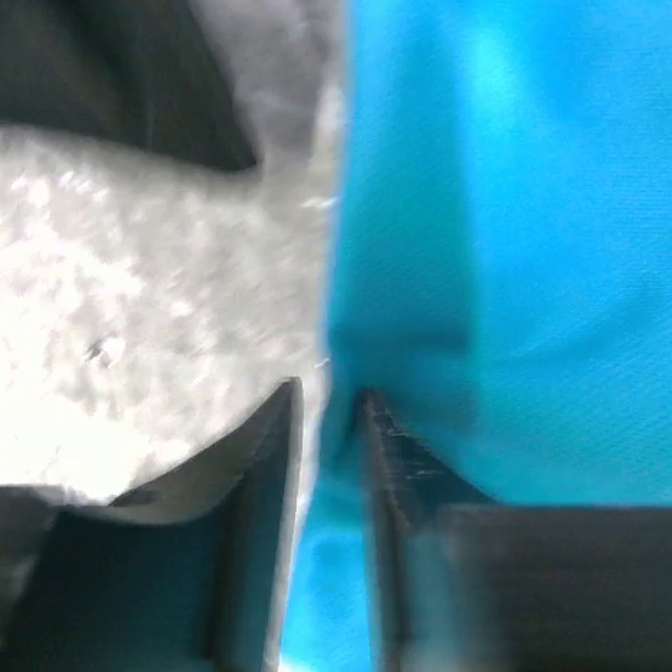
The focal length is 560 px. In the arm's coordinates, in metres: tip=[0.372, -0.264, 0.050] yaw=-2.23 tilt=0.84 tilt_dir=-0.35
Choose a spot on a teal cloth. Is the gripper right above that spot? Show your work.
Teal cloth: at (575, 248)
Spot straight below the gripper: (339, 392)
Offset right in the image ≈ 0.060 m
Offset up in the image ≈ 0.040 m
Image right, in the arm's axes = (cos(yaw), sin(yaw)) = (cos(-2.23), sin(-2.23)) = (-0.612, -0.790)
Image up, in the arm's axes = (-sin(yaw), cos(yaw)) = (0.790, -0.612)
Move = offset right × image right + offset up × image up = 0.060 × (-0.612, -0.790) + 0.040 × (0.790, -0.612) = (-0.005, -0.072) m
Target = tip + move = (0.372, -0.264) + (-0.005, -0.072) = (0.367, -0.336) m
Distance to move = √((-0.005)² + (-0.072)²) = 0.072 m
Lined up (within 0.02 m)? 0.072 ≥ 0.02, so no
